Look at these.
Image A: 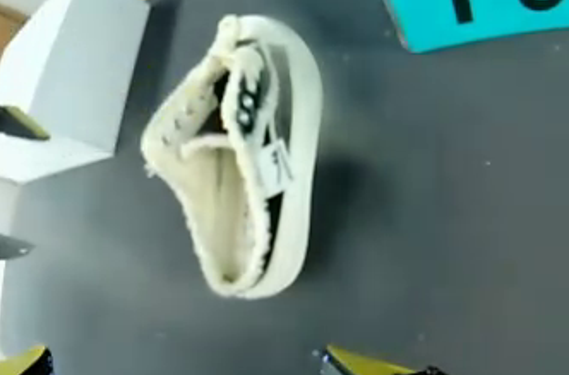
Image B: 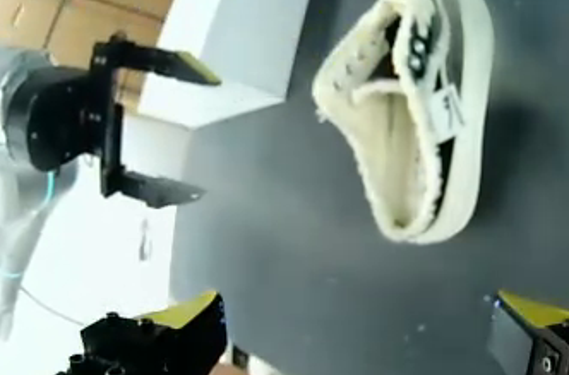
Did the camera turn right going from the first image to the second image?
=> no
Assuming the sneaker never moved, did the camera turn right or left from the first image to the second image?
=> left
